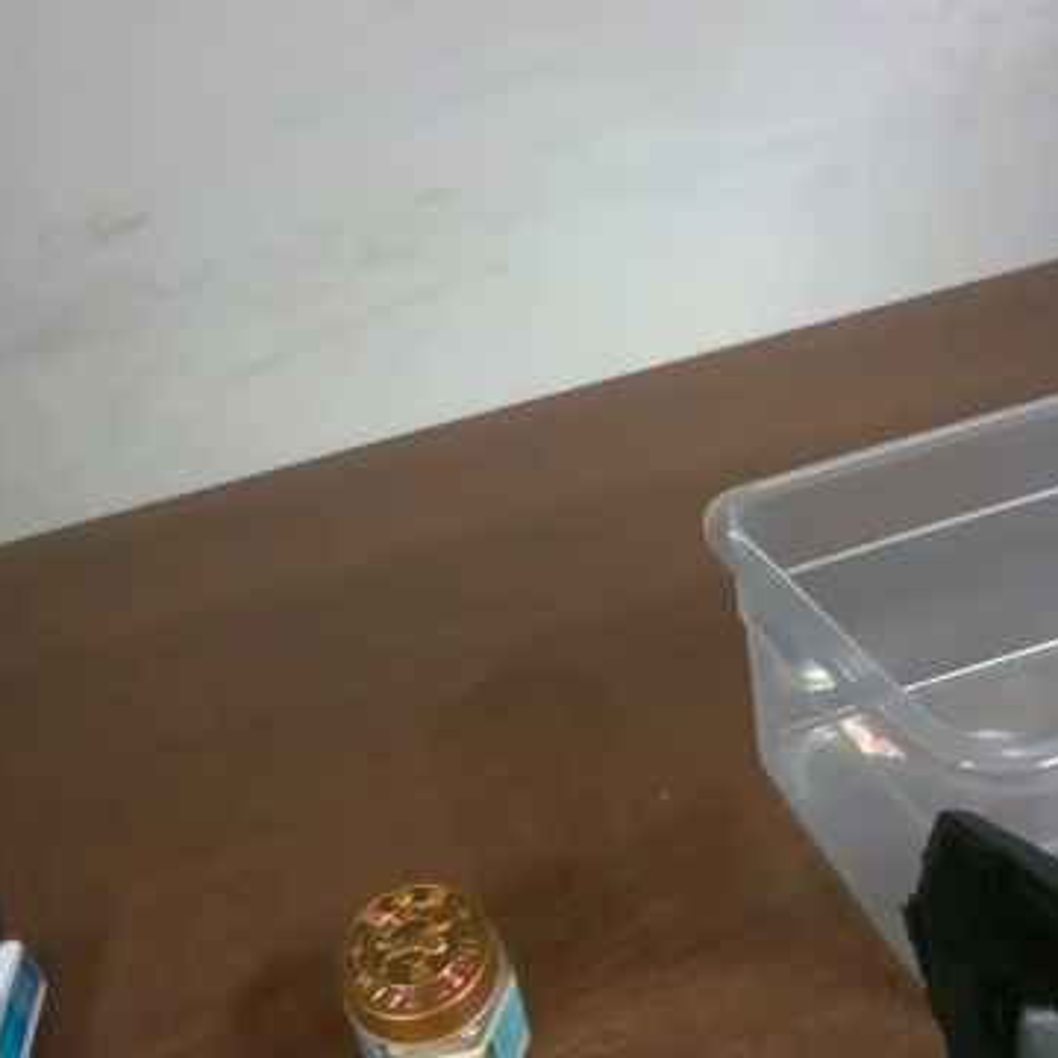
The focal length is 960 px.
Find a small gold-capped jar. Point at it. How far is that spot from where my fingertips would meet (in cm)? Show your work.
Where the fingertips would meet: at (457, 868), depth ~ 9.5 cm
Small gold-capped jar: at (433, 994), depth ~ 21.7 cm
Ahead = object depth - fingertip depth = 21.7 - 9.5 = 12.2 cm
Right of the fingertips ~ -0.7 cm
Down from the fingertips ~ 7.2 cm
Total distance = sqrt(ahead**2 + right**2 + down**2) = sqrt(12.2**2 + (-0.7)**2 + 7.2**2) = 14.2 cm
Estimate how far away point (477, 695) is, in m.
0.388
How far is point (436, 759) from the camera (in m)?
0.360
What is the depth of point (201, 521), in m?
0.575
